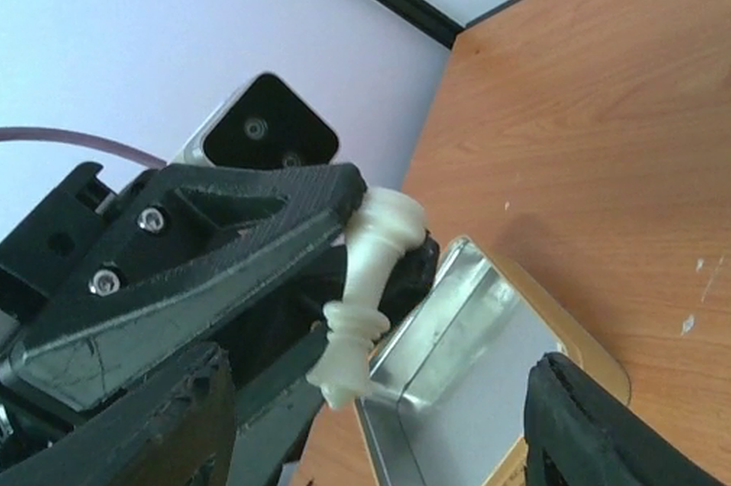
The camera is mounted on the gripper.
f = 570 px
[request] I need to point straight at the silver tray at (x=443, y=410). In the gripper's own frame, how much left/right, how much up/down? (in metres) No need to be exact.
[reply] 0.05m to the right and 0.33m down
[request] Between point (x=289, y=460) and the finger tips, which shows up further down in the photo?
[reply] point (x=289, y=460)
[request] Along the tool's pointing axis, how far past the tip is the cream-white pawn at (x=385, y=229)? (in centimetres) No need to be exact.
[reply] 2cm
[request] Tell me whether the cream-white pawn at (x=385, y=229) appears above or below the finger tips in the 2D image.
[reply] above
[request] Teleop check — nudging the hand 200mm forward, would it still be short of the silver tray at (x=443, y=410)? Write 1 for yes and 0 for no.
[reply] 1
